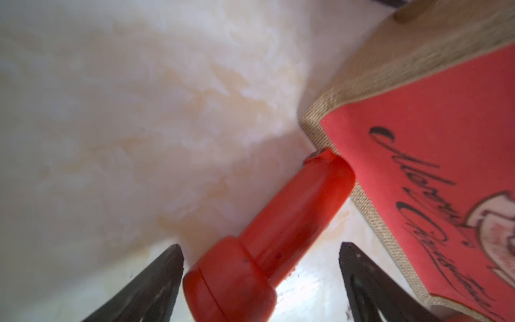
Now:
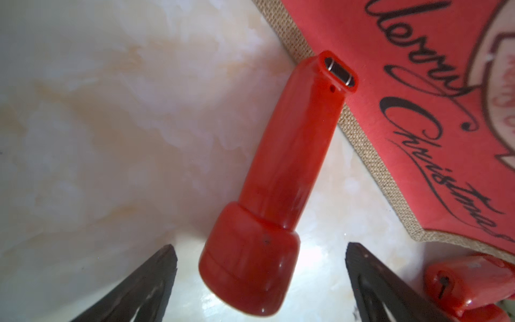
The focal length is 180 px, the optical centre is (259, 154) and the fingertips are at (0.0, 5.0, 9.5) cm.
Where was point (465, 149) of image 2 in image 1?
[465, 254]
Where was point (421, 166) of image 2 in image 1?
[428, 251]
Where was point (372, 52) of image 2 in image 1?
[393, 175]
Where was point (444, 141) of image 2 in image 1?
[448, 244]
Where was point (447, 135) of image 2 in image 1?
[450, 242]
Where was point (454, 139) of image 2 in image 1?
[456, 246]
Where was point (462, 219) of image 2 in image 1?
[463, 294]
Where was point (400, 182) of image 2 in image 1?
[410, 256]
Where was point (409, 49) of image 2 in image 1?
[423, 189]
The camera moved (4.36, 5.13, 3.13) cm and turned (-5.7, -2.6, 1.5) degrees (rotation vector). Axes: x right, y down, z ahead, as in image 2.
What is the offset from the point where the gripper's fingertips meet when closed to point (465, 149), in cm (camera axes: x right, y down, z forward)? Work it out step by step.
Match in image 1: (465, 254)
Lens distortion: small, but non-square pixels can throw off triangulation
Depth ≈ 9.4 cm
Right of the camera = (x - centre x) × depth / focal length = (465 - 259) × 9.4 / 180 = 10.8 cm
Down from the camera = (y - centre y) × depth / focal length = (149 - 154) × 9.4 / 180 = -0.3 cm
Offset = (right, down, depth) - fingertips = (10.8, -0.3, 9.4) - (0.0, 5.0, 9.5) = (10.8, -5.3, -0.1) cm
Between the fingers? no
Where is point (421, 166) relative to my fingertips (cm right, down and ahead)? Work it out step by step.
Match in image 1: (428, 251)
Lens distortion: small, but non-square pixels can throw off triangulation
Depth ≈ 12.4 cm
Right of the camera = (x - centre x) × depth / focal length = (421 - 259) × 12.4 / 180 = 11.2 cm
Down from the camera = (y - centre y) × depth / focal length = (166 - 154) × 12.4 / 180 = 0.8 cm
Offset = (right, down, depth) - fingertips = (11.2, 0.8, 12.4) - (0.0, 5.0, 9.5) = (11.2, -4.2, 2.9) cm
Between the fingers? no
